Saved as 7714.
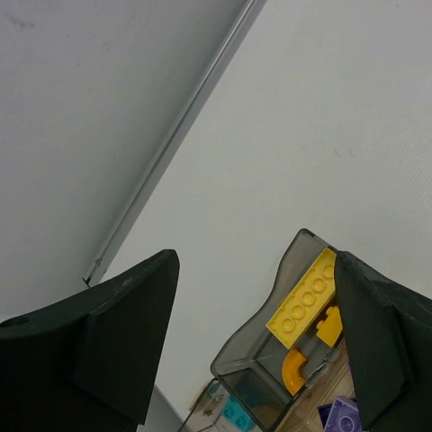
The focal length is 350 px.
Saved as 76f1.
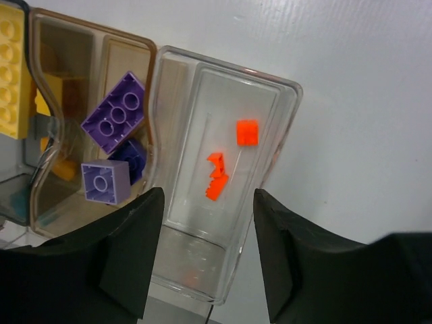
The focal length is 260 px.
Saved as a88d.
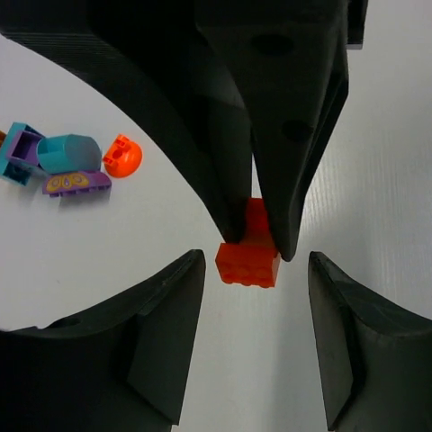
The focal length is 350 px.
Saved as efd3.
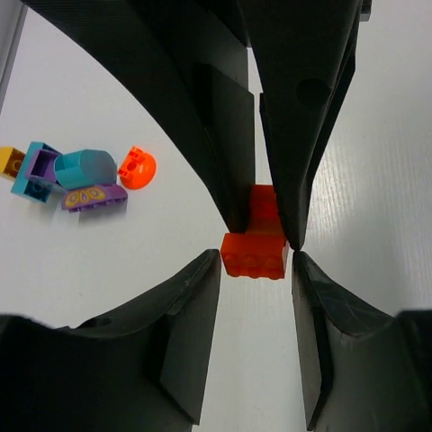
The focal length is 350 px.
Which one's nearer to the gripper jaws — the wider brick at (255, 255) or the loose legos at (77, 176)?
the wider brick
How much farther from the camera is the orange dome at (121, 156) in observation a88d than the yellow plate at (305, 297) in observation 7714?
0.065 meters
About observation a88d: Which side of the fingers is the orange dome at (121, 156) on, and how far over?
left: 0.158 meters
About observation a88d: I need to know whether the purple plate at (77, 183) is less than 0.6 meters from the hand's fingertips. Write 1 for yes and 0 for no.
1
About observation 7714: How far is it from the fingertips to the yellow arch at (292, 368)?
roughly 0.233 meters
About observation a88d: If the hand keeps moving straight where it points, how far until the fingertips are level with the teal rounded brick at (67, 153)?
roughly 0.192 meters
